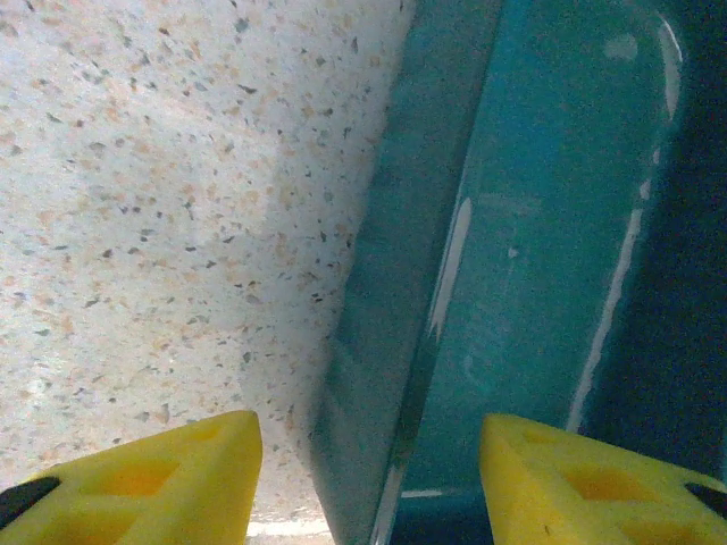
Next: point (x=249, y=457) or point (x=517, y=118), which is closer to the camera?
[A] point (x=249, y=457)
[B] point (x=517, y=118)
A
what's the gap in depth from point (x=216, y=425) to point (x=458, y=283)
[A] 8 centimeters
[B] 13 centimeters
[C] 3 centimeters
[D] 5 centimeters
A
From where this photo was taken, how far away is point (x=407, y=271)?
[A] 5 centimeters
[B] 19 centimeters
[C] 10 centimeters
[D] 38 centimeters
C
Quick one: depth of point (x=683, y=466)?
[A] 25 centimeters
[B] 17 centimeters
B
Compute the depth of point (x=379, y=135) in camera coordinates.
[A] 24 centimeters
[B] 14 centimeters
B
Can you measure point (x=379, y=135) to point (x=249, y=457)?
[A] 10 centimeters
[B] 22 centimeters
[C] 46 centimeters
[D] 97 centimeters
A
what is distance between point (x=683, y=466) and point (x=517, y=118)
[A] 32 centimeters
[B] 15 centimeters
B
